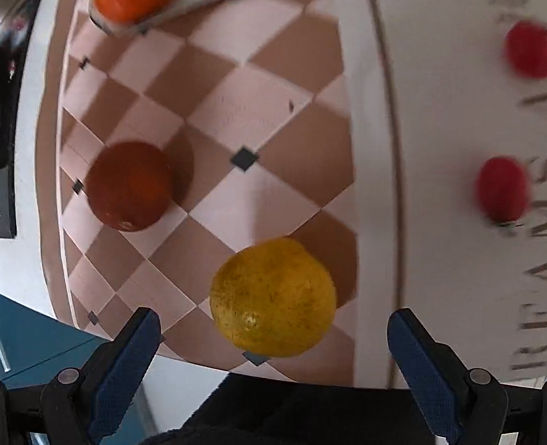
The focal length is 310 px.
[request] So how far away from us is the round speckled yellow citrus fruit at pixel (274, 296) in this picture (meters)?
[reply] About 0.118 meters from the camera.
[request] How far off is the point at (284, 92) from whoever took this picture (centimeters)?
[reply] Depth: 16.3 centimeters.
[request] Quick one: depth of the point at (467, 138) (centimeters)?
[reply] Somewhere near 13.0 centimeters.
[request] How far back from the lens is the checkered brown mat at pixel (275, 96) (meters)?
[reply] Approximately 0.165 meters.
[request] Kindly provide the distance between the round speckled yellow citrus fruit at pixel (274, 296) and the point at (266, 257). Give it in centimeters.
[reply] I'd say 1.6 centimeters.
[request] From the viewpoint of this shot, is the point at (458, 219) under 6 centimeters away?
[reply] No
